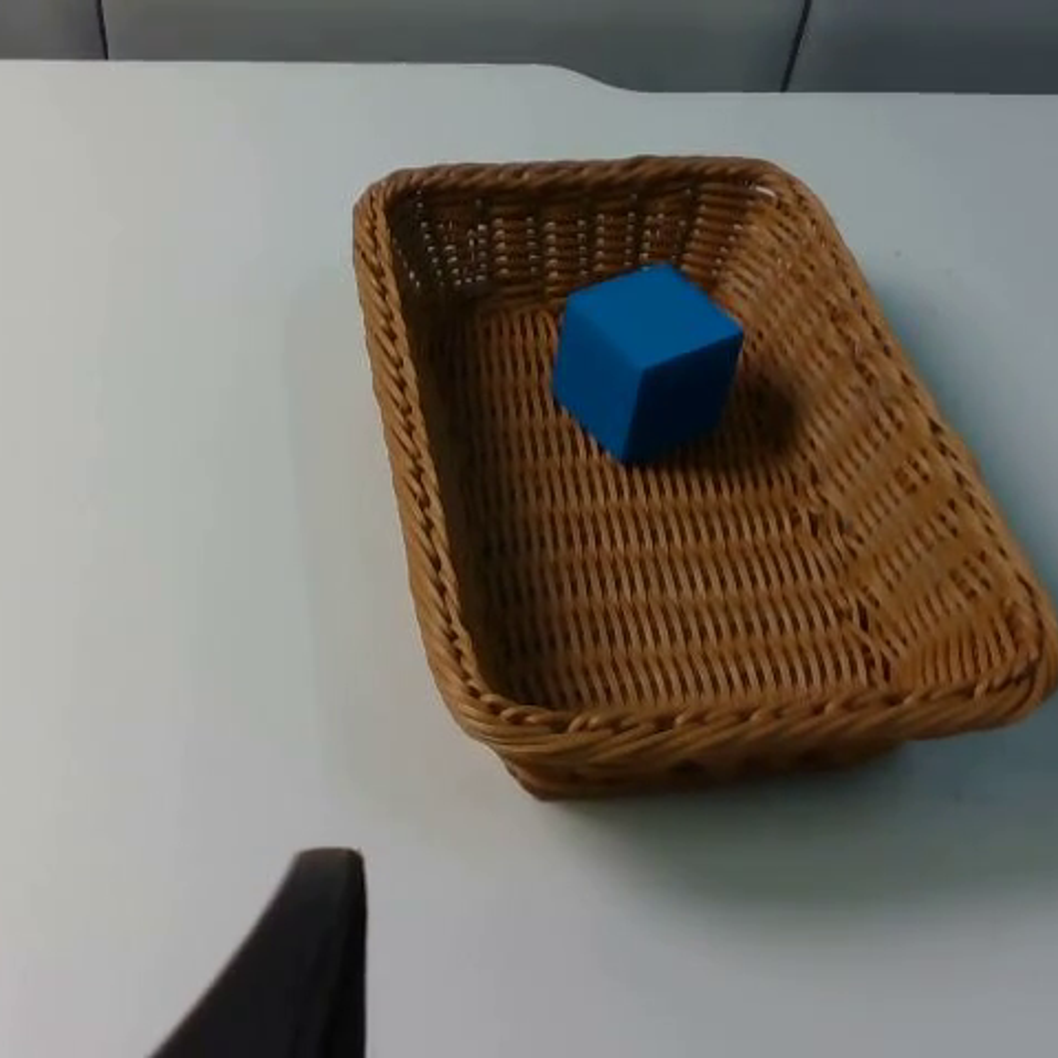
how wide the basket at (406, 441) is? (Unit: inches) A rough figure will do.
Around 8 inches across.

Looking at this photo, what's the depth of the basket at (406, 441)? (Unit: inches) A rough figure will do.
The basket at (406, 441) sits about 19 inches away.

